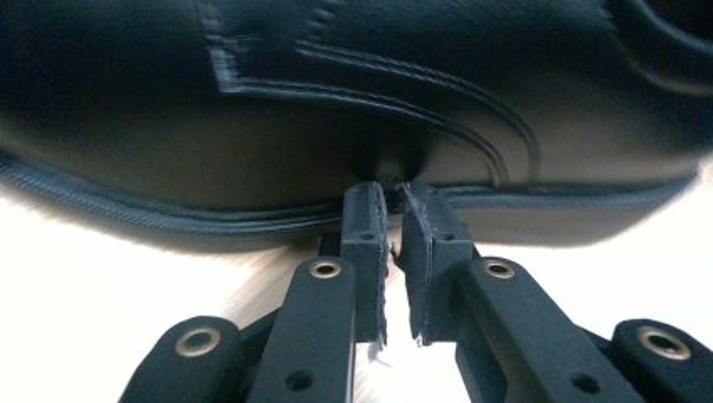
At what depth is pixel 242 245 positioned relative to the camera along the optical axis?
11.9 cm

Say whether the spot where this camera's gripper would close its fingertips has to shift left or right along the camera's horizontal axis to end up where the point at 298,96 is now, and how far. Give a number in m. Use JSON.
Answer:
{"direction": "left", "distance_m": 0.023}

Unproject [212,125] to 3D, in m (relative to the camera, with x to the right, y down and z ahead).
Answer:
(-0.040, -0.021, 0.101)

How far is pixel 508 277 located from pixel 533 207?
0.195 feet

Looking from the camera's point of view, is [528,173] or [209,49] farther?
[528,173]

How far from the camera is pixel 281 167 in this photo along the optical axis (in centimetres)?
9.7

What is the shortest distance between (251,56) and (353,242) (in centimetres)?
4.4

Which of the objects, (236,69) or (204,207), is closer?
(236,69)

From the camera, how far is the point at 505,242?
6.51 inches

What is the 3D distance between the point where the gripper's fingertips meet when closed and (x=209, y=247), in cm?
5.8

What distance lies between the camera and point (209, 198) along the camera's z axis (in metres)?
0.105

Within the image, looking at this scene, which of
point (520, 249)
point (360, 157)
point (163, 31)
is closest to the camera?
point (163, 31)

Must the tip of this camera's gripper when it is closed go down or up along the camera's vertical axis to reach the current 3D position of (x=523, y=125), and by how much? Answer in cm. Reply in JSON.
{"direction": "up", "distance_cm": 2.7}

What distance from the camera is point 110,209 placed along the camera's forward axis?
0.342 feet

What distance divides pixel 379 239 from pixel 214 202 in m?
0.055

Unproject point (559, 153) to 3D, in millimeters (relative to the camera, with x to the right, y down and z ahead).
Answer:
(65, -16, 117)

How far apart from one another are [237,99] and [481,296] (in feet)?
0.214

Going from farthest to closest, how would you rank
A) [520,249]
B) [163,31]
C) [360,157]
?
[520,249] → [360,157] → [163,31]

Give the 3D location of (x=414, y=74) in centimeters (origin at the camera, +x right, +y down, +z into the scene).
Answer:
(1.3, -2.8, 8.1)

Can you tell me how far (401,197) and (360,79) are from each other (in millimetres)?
41

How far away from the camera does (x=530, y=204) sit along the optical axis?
12.1cm

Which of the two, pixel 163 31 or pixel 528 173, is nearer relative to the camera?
pixel 163 31

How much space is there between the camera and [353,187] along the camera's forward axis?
104 millimetres

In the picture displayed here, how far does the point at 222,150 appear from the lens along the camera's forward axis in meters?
0.101

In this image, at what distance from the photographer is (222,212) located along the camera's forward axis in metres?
0.111

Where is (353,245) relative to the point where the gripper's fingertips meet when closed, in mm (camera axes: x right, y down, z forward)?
(-10, 2, -36)

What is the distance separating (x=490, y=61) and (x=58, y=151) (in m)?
0.112
